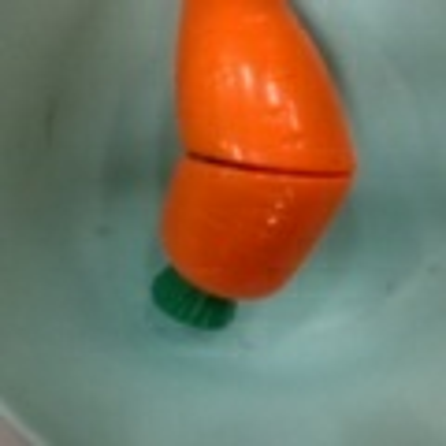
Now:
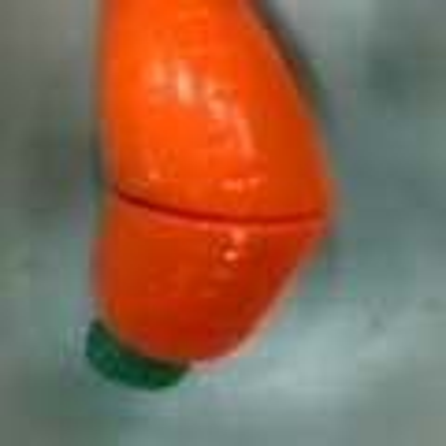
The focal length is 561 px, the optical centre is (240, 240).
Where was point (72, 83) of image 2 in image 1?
[149, 80]
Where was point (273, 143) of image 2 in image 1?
[315, 115]
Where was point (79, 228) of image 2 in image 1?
[146, 200]
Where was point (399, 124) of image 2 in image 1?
[410, 117]
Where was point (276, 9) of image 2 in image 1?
[313, 23]
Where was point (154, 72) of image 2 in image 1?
[226, 60]
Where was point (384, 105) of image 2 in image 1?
[398, 102]
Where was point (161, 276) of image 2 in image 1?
[226, 219]
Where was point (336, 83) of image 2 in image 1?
[359, 83]
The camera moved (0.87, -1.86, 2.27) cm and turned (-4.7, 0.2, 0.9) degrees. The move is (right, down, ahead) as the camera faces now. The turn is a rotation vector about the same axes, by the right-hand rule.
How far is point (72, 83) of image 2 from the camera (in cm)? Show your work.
In image 1: (149, 80)
Lens distortion: small
Without the rotation = (149, 80) rotated by (4.7, -0.2, -0.9) degrees = (142, 30)
Parallax in x = 142 - 72 = 70 px
Pixels from centre = 142 - 240 = -98 px
Depth = (focal length * move right - pixels from centre * move ahead) / parallax = (561 * 0.87 - (-98) * 2.27) / 70 = (488.07 - (-222.46)) / 70 = 710.53 / 70 = 10.2 cm
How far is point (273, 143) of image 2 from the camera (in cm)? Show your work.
In image 1: (315, 115)
Lens distortion: small
Without the rotation = (315, 115) rotated by (4.7, -0.2, -0.9) degrees = (312, 65)
Parallax in y = 65 - 143 = -78 px
Pixels from centre = 65 - 240 = -175 px
Depth = (focal length * move down - pixels from centre * move ahead) / parallax = (561 * (-1.86) - (-175) * 2.27) / (-78) = (-1043.46 - (-397.25)) / (-78) = -646.21 / (-78) = 8.3 cm
